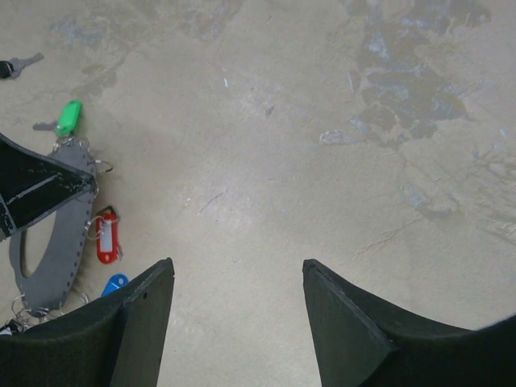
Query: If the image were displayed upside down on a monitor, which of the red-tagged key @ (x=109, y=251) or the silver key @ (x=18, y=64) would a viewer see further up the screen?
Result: the red-tagged key
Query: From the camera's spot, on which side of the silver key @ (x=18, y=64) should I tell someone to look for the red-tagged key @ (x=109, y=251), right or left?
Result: right
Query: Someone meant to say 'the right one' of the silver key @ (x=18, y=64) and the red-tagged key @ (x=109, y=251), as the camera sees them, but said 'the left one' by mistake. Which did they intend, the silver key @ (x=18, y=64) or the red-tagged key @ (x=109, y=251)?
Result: the red-tagged key
